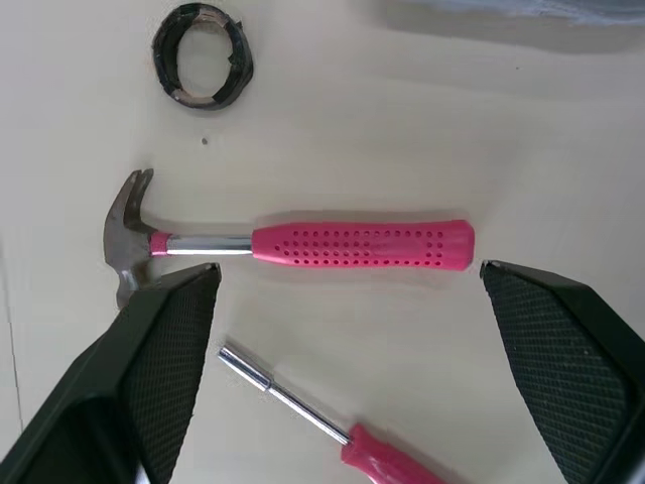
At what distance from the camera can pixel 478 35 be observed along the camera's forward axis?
0.162 m

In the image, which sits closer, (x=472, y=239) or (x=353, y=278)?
(x=472, y=239)

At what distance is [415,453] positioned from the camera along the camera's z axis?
223mm

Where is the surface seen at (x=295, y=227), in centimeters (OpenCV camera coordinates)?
(-1.3, -0.8, 19.6)

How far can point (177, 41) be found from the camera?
190mm

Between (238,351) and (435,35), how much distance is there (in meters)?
0.191

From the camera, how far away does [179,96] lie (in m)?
0.190

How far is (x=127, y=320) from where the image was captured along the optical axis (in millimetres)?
66

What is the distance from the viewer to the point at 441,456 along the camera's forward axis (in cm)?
21.9

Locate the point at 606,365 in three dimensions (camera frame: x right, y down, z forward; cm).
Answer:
(4.4, 1.9, 6.0)

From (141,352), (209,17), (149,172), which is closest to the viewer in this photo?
(141,352)

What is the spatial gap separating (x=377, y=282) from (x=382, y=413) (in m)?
0.078

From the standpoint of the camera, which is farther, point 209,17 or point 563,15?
point 209,17

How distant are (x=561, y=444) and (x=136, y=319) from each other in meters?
0.079

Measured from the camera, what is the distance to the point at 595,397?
0.063 m

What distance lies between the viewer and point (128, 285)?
0.715 feet

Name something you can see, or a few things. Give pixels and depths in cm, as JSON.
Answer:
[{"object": "hammer", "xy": [301, 245], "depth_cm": 19.3}]

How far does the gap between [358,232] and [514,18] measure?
0.360 feet
